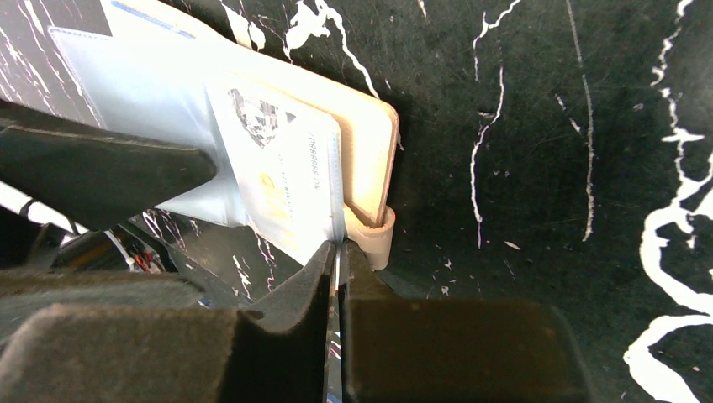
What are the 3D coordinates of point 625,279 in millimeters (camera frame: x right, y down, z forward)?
(67, 19, 90)

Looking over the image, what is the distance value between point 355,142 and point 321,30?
0.113 feet

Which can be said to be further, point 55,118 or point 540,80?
point 55,118

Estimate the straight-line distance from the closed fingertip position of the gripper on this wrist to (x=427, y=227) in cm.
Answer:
4.2

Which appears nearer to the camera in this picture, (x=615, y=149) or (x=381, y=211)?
(x=615, y=149)

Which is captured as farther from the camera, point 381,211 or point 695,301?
point 381,211

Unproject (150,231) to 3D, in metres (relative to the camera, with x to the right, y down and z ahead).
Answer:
(-0.199, 0.025, 0.348)

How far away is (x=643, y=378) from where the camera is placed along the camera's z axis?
10.2 cm

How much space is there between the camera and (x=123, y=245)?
399 millimetres

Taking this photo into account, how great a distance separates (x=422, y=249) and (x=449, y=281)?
1.5 centimetres

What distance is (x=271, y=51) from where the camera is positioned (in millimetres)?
124

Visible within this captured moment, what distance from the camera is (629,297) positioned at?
92 millimetres

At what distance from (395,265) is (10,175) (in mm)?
158

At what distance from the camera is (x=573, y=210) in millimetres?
89

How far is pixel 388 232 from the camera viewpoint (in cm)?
12.4

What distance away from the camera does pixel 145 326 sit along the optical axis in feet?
0.106

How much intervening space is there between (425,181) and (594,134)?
4.7 centimetres

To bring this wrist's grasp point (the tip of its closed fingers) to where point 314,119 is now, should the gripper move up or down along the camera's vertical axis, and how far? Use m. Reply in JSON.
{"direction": "up", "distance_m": 0.043}

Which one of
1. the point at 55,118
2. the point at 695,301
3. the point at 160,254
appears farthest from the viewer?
the point at 160,254

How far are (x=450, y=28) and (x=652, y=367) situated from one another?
105 millimetres

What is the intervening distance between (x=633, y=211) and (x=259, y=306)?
87 mm

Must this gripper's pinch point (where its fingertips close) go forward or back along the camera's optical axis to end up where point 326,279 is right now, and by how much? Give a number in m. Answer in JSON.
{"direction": "back", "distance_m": 0.042}

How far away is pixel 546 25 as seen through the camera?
0.073 metres

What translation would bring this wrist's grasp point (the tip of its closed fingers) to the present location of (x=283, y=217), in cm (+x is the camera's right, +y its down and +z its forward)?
(-2.3, -1.2, 0.6)

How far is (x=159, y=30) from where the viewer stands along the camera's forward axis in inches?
5.87

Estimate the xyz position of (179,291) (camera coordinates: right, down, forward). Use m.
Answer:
(-0.057, 0.028, 0.117)

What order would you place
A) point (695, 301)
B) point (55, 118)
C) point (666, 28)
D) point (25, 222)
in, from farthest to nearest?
point (25, 222) → point (55, 118) → point (695, 301) → point (666, 28)
